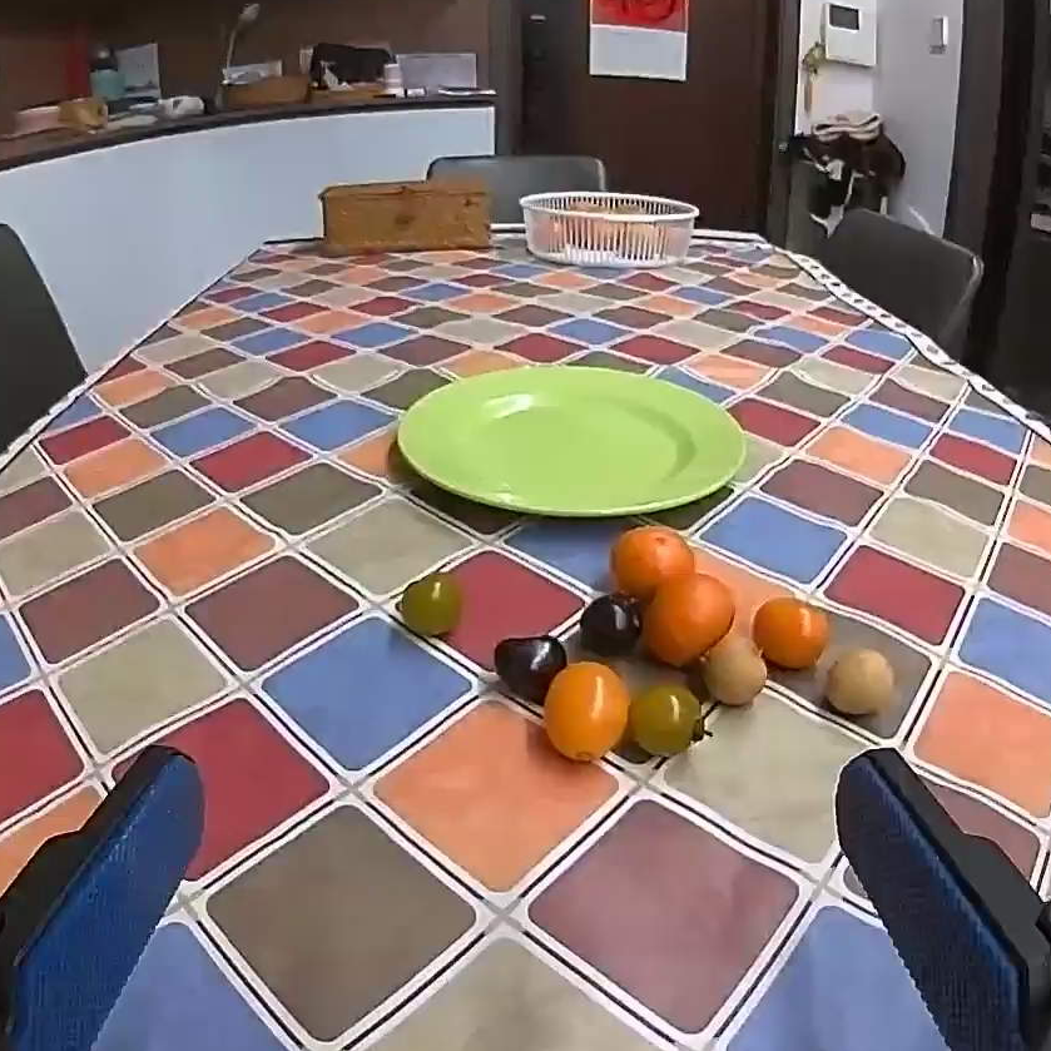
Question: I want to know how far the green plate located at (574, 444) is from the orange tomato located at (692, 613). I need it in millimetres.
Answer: That's roughly 217 millimetres.

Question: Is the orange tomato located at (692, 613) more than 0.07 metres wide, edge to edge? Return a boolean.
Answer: false

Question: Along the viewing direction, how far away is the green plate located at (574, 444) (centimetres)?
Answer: About 50.1 centimetres.

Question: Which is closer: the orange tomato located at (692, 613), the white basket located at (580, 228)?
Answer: The orange tomato is the nearer one.

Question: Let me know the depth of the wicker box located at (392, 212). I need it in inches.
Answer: Looks like 41.7 inches.

